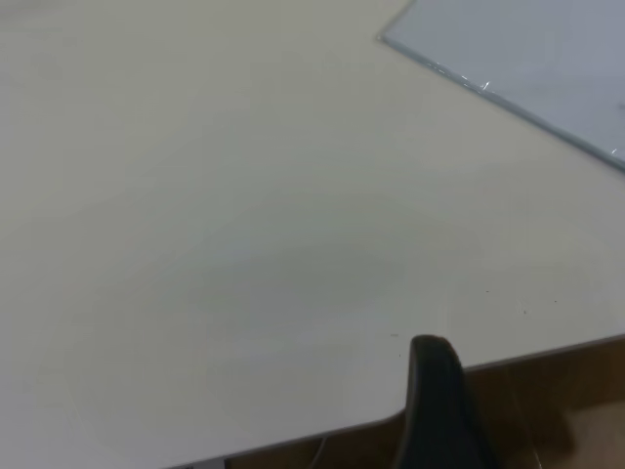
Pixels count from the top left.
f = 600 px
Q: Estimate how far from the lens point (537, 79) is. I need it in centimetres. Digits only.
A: 57.3
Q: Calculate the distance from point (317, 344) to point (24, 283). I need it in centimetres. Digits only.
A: 25.3
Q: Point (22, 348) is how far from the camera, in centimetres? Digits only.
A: 48.5
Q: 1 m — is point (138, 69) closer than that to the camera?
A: yep
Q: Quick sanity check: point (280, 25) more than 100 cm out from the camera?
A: nope
